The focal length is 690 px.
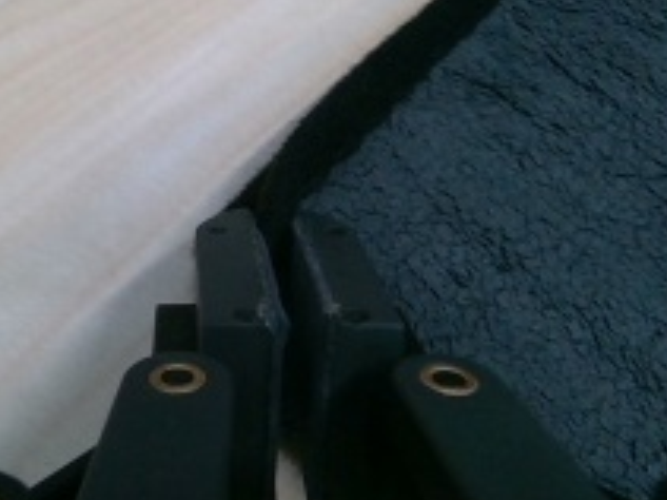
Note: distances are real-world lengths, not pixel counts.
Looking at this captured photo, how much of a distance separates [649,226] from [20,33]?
12.1 centimetres

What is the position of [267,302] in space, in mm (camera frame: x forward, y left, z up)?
(77, 8, -6)

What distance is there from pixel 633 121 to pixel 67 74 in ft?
0.349

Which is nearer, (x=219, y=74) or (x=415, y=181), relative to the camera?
(x=415, y=181)

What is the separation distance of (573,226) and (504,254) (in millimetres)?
14

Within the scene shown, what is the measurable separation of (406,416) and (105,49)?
0.102 m

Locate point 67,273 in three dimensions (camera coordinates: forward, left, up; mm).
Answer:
(113, 46, -4)

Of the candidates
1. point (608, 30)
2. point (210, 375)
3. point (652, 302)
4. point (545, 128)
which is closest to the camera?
point (210, 375)

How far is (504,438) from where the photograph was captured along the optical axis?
0.215 ft

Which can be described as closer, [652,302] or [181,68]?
[652,302]

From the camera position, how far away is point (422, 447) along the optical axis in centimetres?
6.6

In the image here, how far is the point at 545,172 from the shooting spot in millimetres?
120

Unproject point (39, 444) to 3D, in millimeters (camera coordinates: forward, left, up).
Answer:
(100, 45, -30)

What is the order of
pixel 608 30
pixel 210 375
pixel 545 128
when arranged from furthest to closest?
1. pixel 608 30
2. pixel 545 128
3. pixel 210 375

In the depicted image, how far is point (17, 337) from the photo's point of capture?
106 mm

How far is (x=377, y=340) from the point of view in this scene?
0.251 feet

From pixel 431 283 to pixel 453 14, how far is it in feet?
0.228

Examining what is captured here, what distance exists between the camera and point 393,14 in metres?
0.155

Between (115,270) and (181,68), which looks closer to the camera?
(115,270)

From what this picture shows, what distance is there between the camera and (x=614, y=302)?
0.107m

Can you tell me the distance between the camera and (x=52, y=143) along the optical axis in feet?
0.403

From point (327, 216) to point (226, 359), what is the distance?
0.033 metres

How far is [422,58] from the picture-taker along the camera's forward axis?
0.447 ft
